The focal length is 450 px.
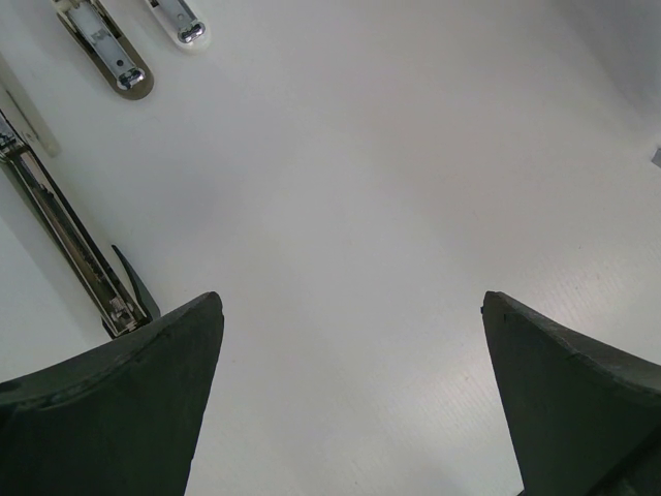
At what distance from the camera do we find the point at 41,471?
67 mm

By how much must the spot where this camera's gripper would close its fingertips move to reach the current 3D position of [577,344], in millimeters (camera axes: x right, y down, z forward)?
(47, 3, -55)

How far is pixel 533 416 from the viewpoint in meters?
0.105

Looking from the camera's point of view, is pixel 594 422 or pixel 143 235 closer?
pixel 594 422

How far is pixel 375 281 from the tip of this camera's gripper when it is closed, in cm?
17.5

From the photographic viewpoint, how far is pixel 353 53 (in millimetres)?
330

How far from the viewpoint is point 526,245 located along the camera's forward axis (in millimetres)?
332

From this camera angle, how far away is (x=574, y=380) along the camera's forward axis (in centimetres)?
8.4

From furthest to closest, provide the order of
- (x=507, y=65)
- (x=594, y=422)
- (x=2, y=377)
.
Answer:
1. (x=507, y=65)
2. (x=2, y=377)
3. (x=594, y=422)

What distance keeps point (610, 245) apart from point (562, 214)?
0.048 metres

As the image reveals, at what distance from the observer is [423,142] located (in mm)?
330

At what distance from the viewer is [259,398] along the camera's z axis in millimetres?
313

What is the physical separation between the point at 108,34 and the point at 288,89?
0.120m

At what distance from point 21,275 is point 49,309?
2.9cm

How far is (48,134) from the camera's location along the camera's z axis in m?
0.312

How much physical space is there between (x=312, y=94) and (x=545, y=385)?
276 millimetres

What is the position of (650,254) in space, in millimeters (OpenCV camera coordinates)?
(256, 5, 339)

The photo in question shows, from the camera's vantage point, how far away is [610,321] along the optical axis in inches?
13.13

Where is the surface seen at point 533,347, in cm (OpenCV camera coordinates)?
(4.9, 2.4, 10.5)

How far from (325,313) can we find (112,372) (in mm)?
238

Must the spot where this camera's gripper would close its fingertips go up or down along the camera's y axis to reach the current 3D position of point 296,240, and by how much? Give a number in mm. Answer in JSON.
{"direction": "up", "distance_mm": 24}

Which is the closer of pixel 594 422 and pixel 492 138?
pixel 594 422

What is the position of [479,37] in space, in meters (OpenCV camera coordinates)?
(0.115, -0.162, 0.337)

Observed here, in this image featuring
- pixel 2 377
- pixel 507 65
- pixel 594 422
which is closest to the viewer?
pixel 594 422

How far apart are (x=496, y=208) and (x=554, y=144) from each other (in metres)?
0.071

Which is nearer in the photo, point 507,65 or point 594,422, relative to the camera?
point 594,422

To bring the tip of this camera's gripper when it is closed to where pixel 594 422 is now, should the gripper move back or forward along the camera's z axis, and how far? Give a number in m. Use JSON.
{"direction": "back", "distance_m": 0.072}
